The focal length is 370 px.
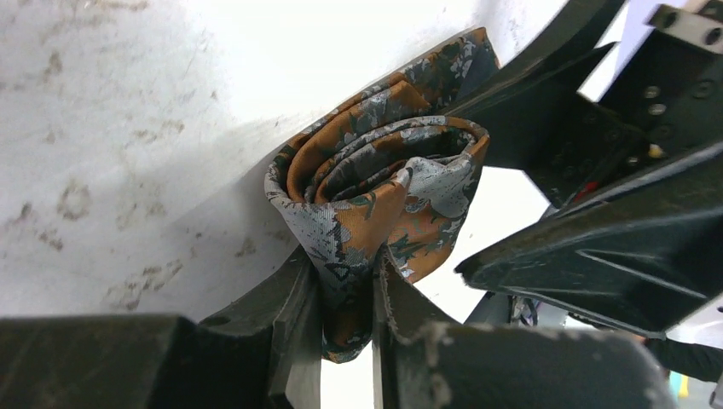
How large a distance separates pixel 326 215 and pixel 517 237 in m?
0.065

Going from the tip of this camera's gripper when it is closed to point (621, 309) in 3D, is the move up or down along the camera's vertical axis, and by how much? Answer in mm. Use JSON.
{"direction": "down", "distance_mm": 21}

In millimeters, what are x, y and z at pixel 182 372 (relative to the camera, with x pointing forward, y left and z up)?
(41, 20, -18)

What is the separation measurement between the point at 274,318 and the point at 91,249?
61 millimetres

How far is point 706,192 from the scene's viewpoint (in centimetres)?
10.6

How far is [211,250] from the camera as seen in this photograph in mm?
126

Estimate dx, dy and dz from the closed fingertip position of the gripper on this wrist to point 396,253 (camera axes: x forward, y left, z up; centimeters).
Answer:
(0.1, -2.0, -0.1)

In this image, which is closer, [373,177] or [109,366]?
[109,366]

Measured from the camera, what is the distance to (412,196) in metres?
0.136

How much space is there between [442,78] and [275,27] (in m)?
0.097

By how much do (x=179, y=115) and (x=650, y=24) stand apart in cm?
19.2

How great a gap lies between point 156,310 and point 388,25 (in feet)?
0.469

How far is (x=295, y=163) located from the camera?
0.130 metres

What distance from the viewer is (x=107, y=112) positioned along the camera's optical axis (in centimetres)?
9.3

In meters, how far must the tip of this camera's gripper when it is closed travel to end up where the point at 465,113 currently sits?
0.082

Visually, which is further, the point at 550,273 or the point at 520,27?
the point at 520,27

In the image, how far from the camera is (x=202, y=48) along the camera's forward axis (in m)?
0.105

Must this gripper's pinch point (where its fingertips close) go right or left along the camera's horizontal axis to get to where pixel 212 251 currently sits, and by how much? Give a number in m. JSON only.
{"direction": "left", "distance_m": 0.045}

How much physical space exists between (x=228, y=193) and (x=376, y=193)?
0.052m

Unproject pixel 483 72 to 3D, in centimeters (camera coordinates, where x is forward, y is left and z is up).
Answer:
(20.9, -7.1, 7.7)

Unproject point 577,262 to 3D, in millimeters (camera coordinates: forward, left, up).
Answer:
(124, -74, -18)

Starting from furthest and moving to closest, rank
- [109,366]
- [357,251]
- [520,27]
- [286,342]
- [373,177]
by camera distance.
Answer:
[520,27] > [373,177] > [357,251] > [286,342] > [109,366]

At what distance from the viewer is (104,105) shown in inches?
3.60

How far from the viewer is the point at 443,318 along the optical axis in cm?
7.7

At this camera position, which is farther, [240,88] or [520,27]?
[520,27]

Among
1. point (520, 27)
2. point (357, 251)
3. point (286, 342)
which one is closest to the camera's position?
point (286, 342)

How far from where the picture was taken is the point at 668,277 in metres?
0.126
